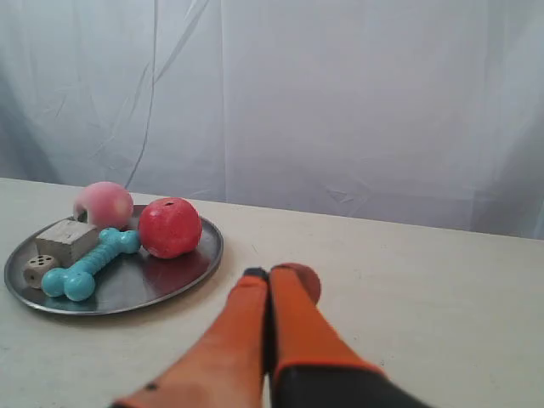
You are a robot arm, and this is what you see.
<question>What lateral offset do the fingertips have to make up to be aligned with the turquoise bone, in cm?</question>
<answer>20.7 to the left</answer>
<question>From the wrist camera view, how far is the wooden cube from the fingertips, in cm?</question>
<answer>44.4</answer>
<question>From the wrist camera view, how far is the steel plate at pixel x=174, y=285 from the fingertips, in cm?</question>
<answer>40.5</answer>
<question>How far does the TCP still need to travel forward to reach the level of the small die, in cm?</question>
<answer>31.1</answer>
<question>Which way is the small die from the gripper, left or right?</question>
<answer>left</answer>
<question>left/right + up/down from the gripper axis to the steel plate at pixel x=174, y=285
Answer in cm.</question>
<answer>11.0 to the left / 21.3 down</answer>
